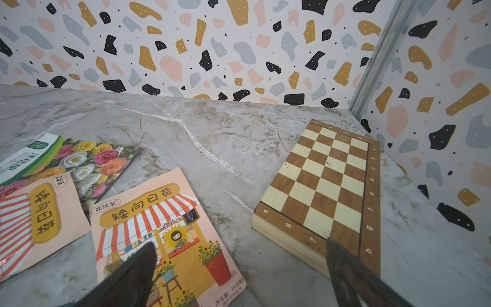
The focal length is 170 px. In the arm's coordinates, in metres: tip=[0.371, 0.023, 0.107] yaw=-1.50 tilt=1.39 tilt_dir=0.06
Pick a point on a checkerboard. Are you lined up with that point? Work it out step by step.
Checkerboard: at (327, 181)
Going straight down, the gripper lands at: (235, 303)
Gap right in the image ≈ 0.115 m
Gap up in the image ≈ 0.115 m
Image right, in the arm's axes = (cos(yaw), sin(yaw)) = (cos(-1.50), sin(-1.50)) = (0.071, -0.997)
Image up, in the arm's axes = (-sin(yaw), cos(yaw)) = (0.997, 0.071)
Move = gap right × image right + gap up × image up = 0.115 × (0.071, -0.997) + 0.115 × (0.997, 0.071) = (0.123, -0.106) m
New position = tip + move = (0.371, 0.023) + (0.123, -0.106) = (0.494, -0.083) m
Length of the move = √(0.123² + (-0.106)²) = 0.162 m
Lined up (within 0.02 m)? 0.162 ≥ 0.02, so no
